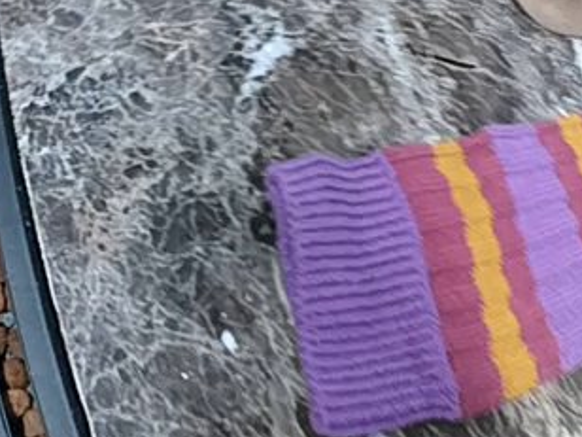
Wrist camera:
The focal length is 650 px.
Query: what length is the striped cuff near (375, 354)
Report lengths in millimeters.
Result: 75mm
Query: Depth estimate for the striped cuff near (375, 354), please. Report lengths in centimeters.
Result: 15.9cm
